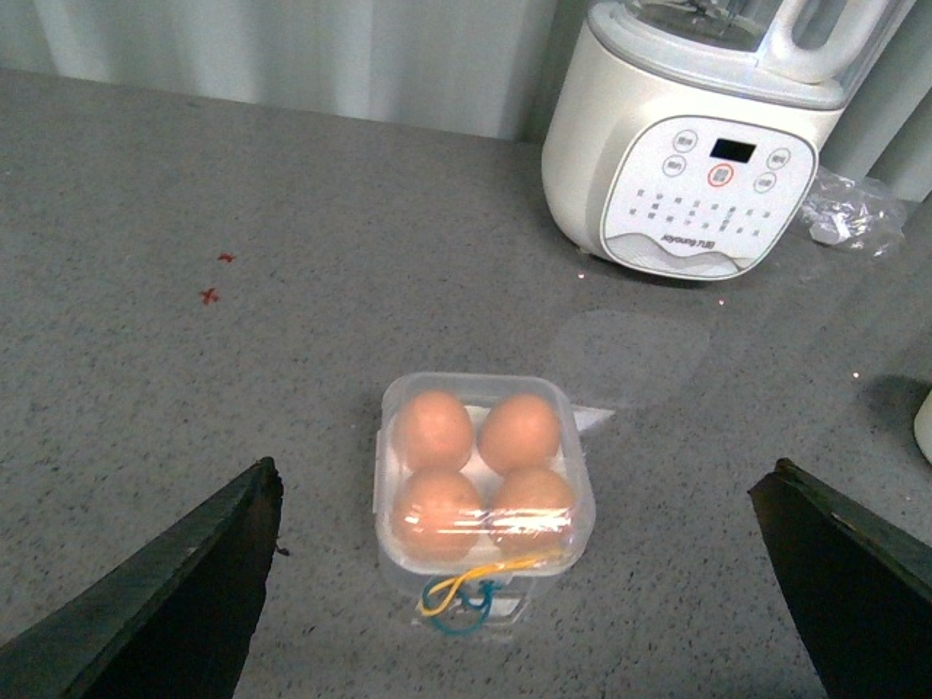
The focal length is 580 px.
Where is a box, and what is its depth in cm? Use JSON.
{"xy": [484, 491], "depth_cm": 26.9}
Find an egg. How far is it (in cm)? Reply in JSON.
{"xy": [519, 437], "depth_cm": 28.9}
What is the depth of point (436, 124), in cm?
68.0
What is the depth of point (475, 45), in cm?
61.8
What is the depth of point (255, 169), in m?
0.54
